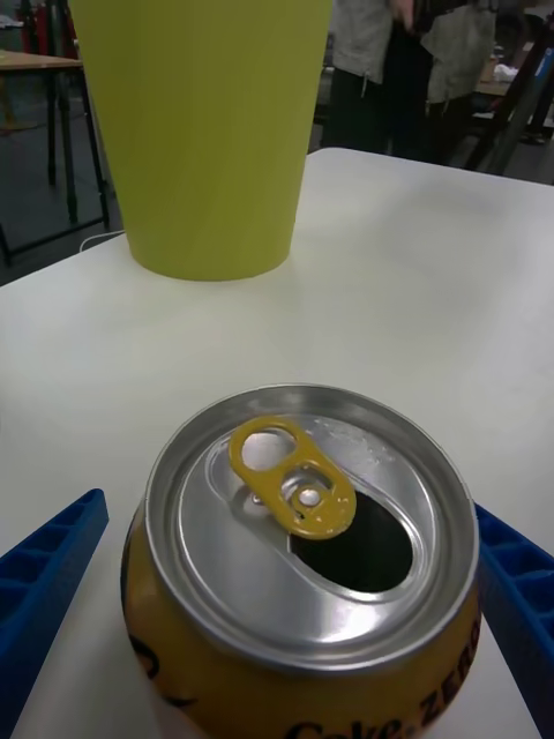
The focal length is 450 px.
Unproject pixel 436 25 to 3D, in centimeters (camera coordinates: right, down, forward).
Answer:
(47.8, -102.4, 133.0)

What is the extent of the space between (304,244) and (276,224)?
86mm

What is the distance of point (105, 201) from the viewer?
245.6 cm

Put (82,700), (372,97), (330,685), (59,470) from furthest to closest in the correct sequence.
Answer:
(372,97) → (59,470) → (82,700) → (330,685)

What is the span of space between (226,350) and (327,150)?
645mm

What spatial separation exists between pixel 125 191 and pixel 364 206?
12.90 inches

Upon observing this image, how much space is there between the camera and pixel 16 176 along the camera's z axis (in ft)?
9.37

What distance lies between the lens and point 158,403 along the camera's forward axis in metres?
0.27

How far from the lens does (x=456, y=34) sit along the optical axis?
1336mm

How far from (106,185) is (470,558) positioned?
2.94 m

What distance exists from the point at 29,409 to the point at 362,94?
5.385 ft

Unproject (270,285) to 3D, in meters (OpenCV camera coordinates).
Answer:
(-0.004, -0.075, 0.398)

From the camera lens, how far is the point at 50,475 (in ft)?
0.74

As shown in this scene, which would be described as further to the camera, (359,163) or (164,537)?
(359,163)

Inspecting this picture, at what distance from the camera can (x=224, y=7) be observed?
0.27 metres

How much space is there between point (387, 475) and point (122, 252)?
414mm

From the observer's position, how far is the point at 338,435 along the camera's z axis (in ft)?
0.29

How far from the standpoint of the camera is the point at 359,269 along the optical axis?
0.43 meters

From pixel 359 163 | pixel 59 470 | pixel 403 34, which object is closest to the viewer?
pixel 59 470

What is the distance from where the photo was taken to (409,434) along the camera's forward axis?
8.9 cm

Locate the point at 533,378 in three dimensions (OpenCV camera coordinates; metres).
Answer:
(0.179, 0.004, 0.312)

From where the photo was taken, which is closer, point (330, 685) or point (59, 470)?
point (330, 685)

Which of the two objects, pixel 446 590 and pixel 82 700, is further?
pixel 82 700
